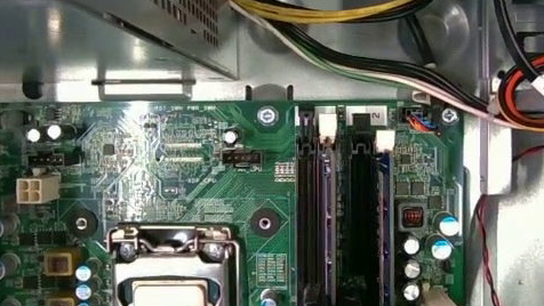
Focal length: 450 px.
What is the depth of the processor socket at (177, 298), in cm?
17.5
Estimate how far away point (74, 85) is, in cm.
18.9
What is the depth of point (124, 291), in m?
0.179
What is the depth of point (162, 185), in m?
0.183
